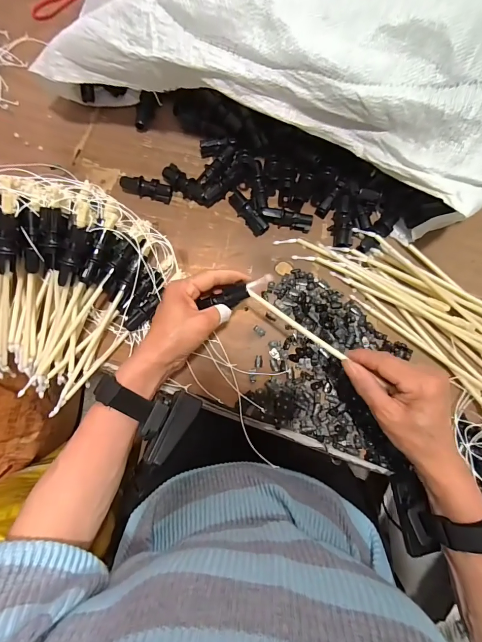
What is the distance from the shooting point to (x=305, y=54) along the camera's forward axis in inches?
12.73

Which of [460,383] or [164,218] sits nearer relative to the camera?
[460,383]

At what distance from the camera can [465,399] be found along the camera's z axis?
0.400m

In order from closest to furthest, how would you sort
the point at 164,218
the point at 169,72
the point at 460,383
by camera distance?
the point at 169,72 → the point at 460,383 → the point at 164,218

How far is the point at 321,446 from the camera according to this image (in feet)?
1.271

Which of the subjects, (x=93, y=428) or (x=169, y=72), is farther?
(x=169, y=72)

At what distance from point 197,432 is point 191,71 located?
0.432m

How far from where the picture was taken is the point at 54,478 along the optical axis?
0.949 ft

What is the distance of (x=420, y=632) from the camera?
20.5 cm

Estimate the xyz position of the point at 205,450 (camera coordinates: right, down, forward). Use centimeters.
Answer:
(-4.9, 17.9, 47.5)

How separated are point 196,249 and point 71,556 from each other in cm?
33.9

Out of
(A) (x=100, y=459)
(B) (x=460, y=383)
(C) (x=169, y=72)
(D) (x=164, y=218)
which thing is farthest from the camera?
(D) (x=164, y=218)

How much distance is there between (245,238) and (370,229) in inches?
6.26

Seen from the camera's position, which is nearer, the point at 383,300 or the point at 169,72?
the point at 169,72

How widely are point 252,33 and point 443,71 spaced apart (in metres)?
0.188

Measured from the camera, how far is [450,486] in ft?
0.932

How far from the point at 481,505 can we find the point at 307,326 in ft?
0.769

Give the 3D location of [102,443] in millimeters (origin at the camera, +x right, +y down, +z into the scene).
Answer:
(-124, 110, 305)

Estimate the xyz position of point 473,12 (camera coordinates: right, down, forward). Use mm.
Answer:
(211, -280, 310)

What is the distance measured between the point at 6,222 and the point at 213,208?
23.6cm

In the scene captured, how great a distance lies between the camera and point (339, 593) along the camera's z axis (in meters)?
0.227

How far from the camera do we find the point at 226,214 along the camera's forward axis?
0.457 meters

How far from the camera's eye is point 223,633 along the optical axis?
0.190 meters
